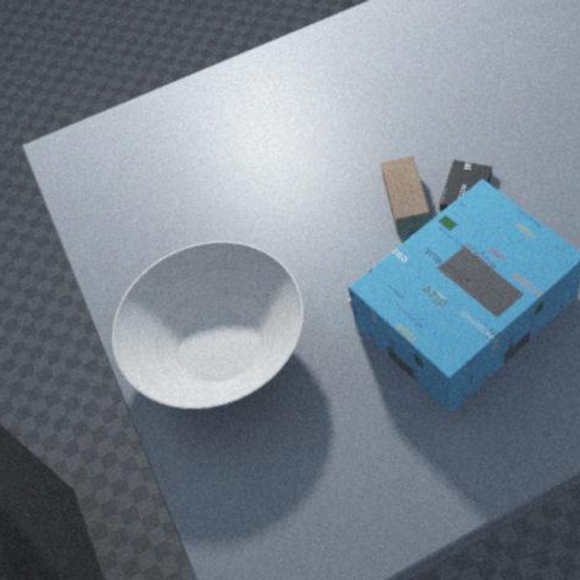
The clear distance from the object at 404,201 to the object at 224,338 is 11.1 cm.
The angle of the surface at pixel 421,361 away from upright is 1°.
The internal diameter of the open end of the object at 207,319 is 14.8 cm.
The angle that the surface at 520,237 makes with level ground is 0°.
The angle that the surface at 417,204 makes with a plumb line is 90°.
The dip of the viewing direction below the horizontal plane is 56°.
